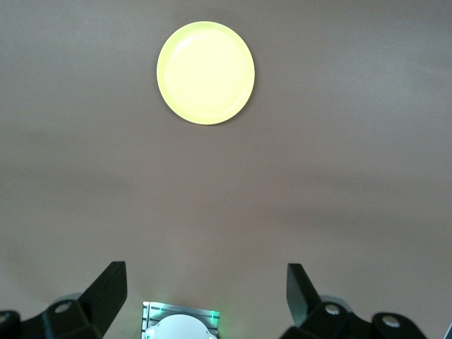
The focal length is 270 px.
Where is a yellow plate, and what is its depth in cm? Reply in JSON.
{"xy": [205, 63], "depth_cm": 52.2}
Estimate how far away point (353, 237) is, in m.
0.62
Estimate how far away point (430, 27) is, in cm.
49.5
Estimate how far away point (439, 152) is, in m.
0.56
